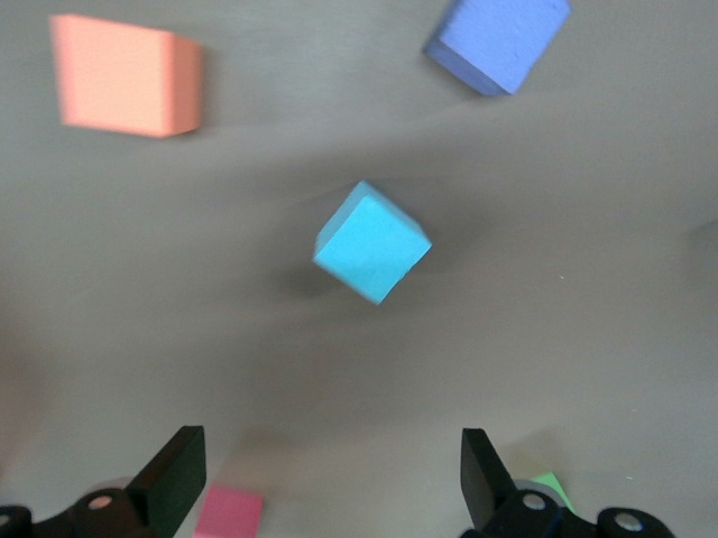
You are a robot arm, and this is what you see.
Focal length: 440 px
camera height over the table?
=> ~13.9 in
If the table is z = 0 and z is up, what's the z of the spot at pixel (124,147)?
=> ~0.0 in
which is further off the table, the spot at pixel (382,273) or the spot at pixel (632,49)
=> the spot at pixel (382,273)
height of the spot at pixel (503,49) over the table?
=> ~2.4 in
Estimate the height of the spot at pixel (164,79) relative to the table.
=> ~2.5 in
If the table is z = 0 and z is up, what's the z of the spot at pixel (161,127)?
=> ~2.5 in
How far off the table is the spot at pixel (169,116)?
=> ~2.3 in
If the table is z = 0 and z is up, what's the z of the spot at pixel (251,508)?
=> ~0.7 in
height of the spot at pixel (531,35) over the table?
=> ~2.4 in
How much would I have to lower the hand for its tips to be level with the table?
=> ~8.8 in
